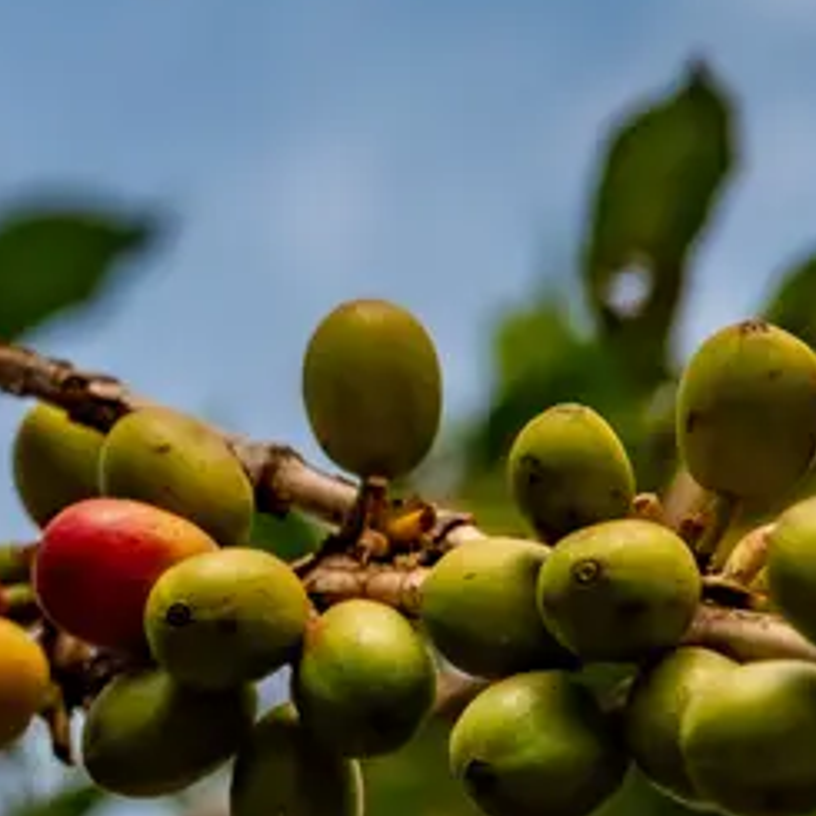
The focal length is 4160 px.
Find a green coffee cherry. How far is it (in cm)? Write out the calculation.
Position in the image: (751, 411)
Opposite edges: (741, 501), (761, 318)
Size in pixels = √((761 - 741)² + (501 - 318)²) = 184 px
Actual size ≈ 1.7 cm
Distance = focal length × actual size / size in pixels = 4160 × 1.7 / 184 = 38.4 cm
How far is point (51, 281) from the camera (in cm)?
67.1
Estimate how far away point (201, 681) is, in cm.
36.6
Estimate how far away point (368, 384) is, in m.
0.392
